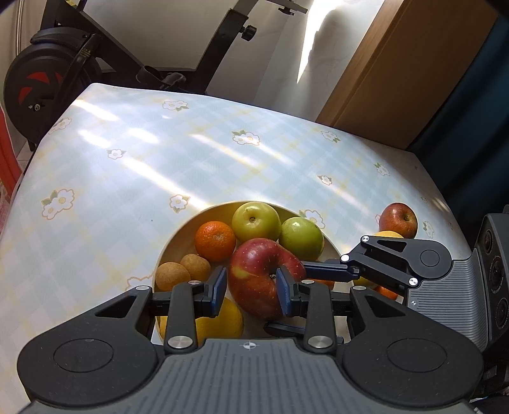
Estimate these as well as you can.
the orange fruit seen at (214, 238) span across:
3.6 cm
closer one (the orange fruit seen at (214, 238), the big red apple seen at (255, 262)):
the big red apple
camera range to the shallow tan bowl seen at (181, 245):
20.1 cm
